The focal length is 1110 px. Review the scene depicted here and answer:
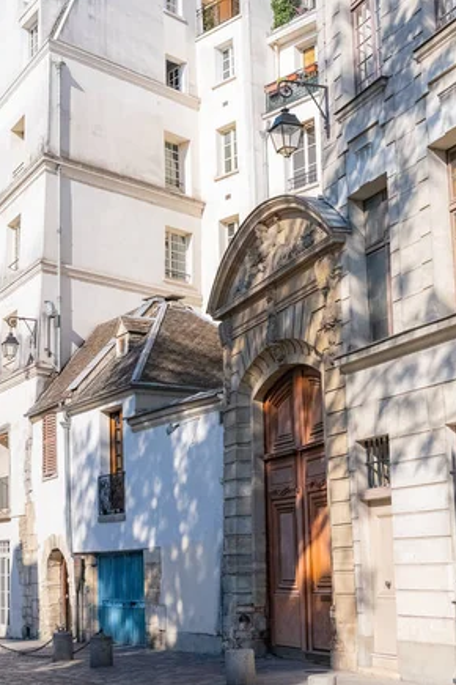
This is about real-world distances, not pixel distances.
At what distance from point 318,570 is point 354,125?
5986 millimetres

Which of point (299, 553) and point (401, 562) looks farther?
point (299, 553)

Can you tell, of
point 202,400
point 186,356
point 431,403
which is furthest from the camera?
point 186,356

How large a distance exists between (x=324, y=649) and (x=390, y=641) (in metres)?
2.02

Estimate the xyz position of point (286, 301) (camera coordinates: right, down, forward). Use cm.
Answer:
(83, -58, 1565)

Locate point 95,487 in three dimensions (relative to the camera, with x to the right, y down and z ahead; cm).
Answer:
(-273, 297, 2301)

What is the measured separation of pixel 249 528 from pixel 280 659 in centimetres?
195

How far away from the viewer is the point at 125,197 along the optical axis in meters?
29.1

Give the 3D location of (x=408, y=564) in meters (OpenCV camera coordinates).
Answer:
(2.01, 2.47, 12.46)

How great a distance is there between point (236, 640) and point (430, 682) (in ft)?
16.0

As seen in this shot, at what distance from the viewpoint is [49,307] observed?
26713 millimetres

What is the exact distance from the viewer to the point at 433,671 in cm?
1189

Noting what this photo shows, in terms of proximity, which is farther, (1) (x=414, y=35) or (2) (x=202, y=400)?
(2) (x=202, y=400)

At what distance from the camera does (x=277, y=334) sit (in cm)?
1580

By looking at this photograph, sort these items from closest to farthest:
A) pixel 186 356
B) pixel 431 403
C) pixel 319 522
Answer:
pixel 431 403 < pixel 319 522 < pixel 186 356

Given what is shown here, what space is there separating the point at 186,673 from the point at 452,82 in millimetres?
8686

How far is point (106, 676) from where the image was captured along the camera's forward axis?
15715 mm

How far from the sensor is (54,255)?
88.7ft

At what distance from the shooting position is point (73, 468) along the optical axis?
24.3 m

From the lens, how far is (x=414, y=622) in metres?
12.3

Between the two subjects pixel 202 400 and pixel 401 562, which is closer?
pixel 401 562

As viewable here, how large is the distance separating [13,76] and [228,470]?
17.5 meters

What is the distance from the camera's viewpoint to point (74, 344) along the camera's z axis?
27.3m
